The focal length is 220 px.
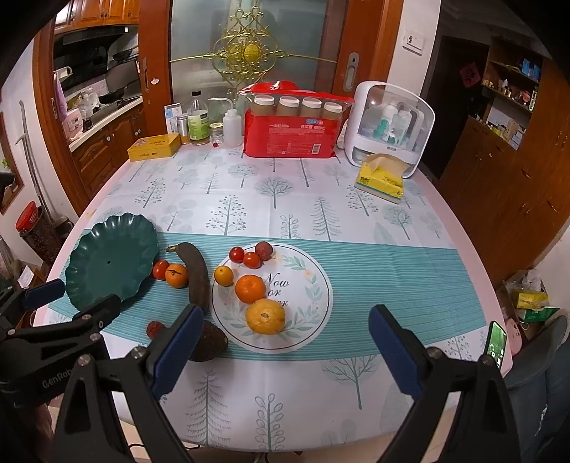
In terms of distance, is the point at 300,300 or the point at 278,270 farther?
the point at 278,270

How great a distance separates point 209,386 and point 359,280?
0.302 meters

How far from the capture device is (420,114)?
481 mm

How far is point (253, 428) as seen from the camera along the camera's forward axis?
0.206m

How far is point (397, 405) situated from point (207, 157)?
75.8cm

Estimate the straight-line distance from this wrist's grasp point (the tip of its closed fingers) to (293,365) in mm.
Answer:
195

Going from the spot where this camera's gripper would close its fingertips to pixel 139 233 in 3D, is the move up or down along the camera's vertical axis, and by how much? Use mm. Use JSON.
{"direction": "up", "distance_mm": 61}

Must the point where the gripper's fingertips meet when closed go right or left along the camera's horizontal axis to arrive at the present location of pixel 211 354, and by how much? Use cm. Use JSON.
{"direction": "left", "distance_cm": 9.4}

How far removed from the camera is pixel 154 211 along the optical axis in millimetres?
436

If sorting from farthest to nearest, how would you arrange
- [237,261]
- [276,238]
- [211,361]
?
[276,238], [237,261], [211,361]

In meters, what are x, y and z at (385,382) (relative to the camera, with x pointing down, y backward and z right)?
(0.208, -0.257, 0.152)

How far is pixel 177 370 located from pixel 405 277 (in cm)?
42.4

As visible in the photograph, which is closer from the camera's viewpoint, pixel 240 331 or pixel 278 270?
pixel 240 331

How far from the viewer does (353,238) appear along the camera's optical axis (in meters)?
0.442

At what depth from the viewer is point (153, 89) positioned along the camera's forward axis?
21.29 inches

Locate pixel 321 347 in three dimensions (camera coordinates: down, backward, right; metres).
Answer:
(0.150, -0.293, 0.053)

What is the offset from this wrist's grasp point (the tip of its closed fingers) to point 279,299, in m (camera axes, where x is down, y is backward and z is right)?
(0.050, -0.210, -0.011)

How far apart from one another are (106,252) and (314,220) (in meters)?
0.456

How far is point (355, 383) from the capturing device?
258mm

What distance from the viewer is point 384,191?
0.532 meters

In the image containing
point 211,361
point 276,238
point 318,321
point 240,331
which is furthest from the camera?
point 276,238

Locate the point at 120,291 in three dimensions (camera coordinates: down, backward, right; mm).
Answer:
(81, -296, -291)

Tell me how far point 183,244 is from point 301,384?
296mm

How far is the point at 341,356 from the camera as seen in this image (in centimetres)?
28.5

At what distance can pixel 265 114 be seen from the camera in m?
0.498

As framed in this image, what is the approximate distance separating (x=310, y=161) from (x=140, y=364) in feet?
2.166

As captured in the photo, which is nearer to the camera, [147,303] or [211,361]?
[211,361]
